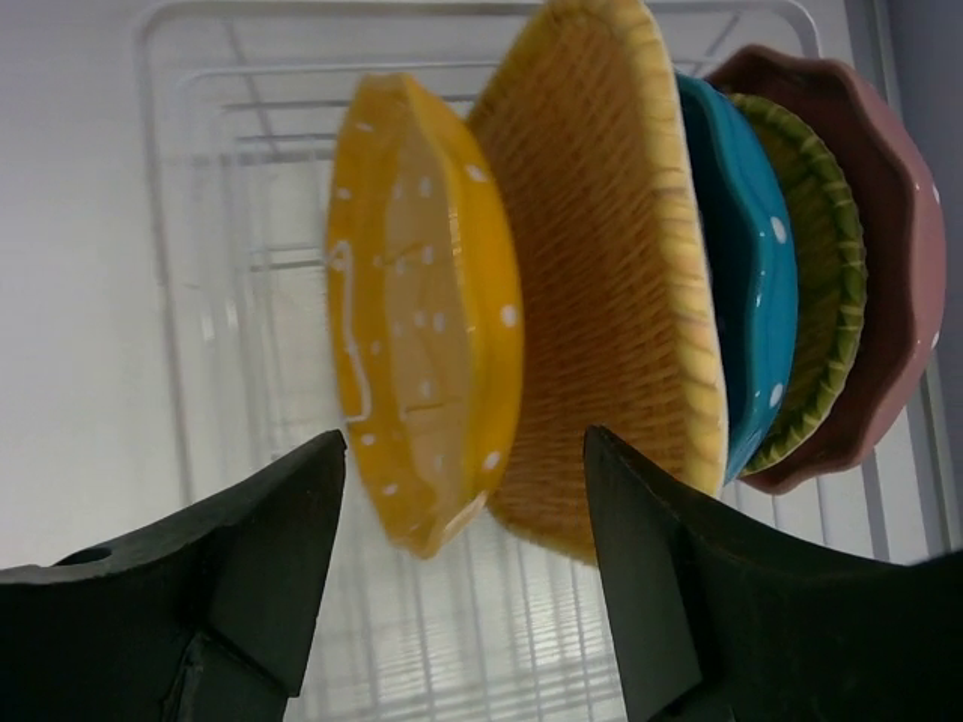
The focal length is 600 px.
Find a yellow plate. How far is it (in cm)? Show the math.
Location: (423, 271)
Opposite edges: (413, 78), (437, 549)
Size in the image = √((437 - 413)² + (549 - 78)²) = 472 px
True size ≈ 16.3 cm
Distance = focal length · true size / size in the image = 600 · 16.3 / 472 = 20.7 cm
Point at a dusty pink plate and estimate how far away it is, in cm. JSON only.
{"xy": [888, 173], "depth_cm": 19.6}
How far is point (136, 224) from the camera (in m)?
0.34
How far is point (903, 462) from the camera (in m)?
0.42
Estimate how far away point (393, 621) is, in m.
0.35
